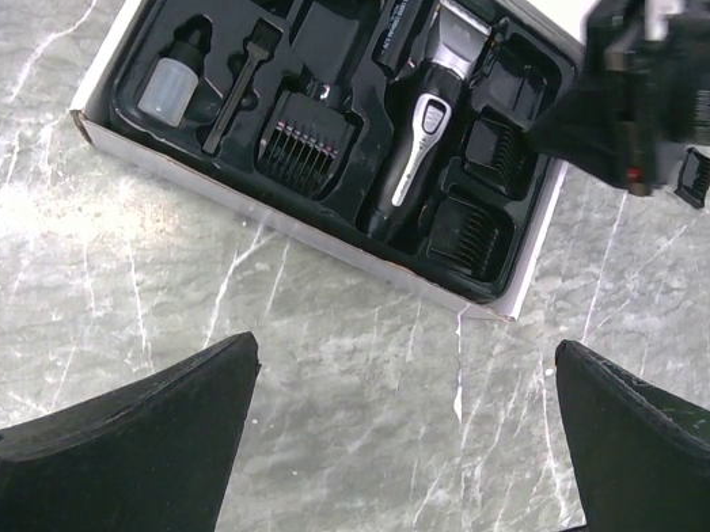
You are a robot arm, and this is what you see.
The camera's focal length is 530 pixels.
Operator: To centre the white box @ (88,109) in the next shot, should the wrist yaw left or right?
Robot: Left.
Operator: With sorted(objs, key=lambda o: o.x), would the white box @ (88,109) appear after or before a detection at the image's centre column?
Robot: Before.
